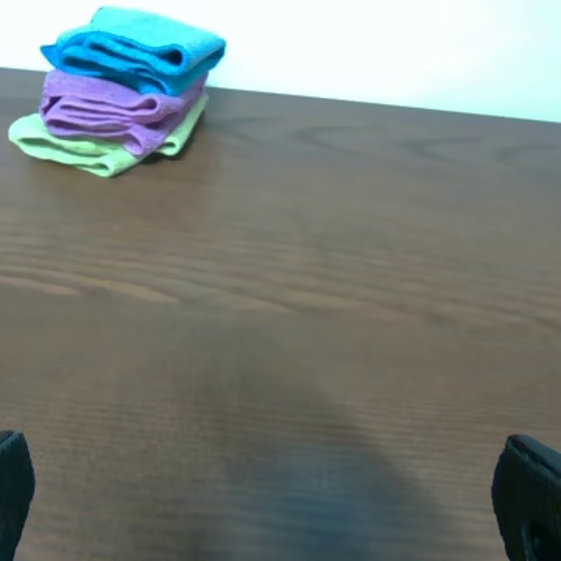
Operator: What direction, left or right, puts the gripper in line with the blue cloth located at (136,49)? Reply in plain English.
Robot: To bring the tool in line with the blue cloth, nudge it left.
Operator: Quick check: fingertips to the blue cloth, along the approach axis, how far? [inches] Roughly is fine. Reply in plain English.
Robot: Along the gripper's pointing direction, the blue cloth lies ahead of the fingertips by 15 inches.
